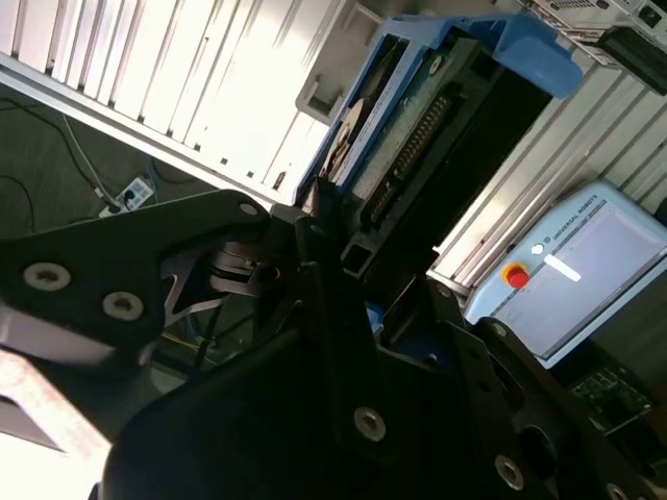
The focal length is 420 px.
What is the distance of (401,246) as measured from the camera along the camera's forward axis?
4.78 inches

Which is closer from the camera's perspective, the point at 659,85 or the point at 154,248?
the point at 154,248

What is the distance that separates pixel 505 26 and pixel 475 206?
0.543 meters

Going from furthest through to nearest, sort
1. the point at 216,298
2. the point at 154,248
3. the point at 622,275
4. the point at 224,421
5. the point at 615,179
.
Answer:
1. the point at 622,275
2. the point at 615,179
3. the point at 216,298
4. the point at 154,248
5. the point at 224,421

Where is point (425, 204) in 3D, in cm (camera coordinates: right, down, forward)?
(2.6, -1.2, 11.5)

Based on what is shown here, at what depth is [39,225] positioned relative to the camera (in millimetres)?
1564

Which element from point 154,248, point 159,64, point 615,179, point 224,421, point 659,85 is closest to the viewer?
point 224,421

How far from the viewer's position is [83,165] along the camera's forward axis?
1.443 m

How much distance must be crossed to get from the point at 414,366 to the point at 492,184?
56.1 centimetres

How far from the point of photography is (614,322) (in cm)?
182.3

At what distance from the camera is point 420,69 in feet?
0.437

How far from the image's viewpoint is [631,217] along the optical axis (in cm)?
58.6

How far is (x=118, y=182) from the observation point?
1475 millimetres

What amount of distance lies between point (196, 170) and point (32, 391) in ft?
1.816

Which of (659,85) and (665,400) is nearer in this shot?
(659,85)

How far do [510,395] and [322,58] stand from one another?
1.596 feet

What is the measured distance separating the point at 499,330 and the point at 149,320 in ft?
0.315

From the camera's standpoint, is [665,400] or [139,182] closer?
[139,182]

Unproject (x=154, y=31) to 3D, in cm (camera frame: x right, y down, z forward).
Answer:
(-21.5, -26.3, 49.7)

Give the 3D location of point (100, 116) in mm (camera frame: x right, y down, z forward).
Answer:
(-308, -176, 547)

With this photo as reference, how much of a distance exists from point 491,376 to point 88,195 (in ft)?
5.575

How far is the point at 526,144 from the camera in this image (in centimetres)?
56.7

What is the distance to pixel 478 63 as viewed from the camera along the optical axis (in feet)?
0.329
